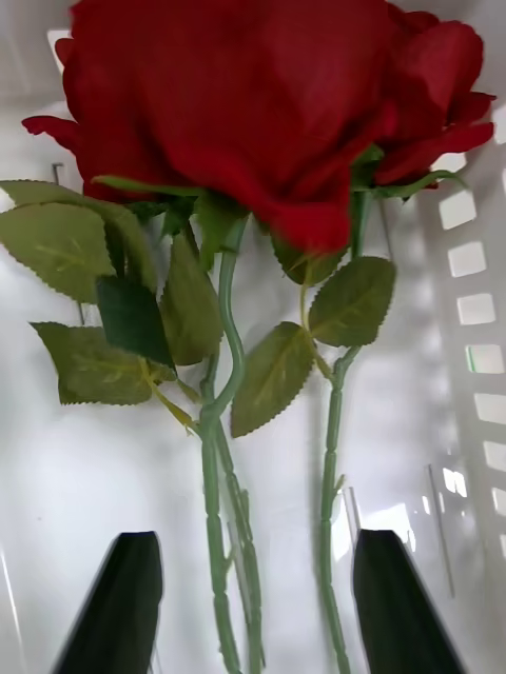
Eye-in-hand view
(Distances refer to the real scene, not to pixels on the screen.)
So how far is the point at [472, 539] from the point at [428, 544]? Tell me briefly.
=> It comes to 0.026 m.
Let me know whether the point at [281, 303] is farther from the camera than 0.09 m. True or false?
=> True.
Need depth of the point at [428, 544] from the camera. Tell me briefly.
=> It's roughly 0.220 m from the lens.
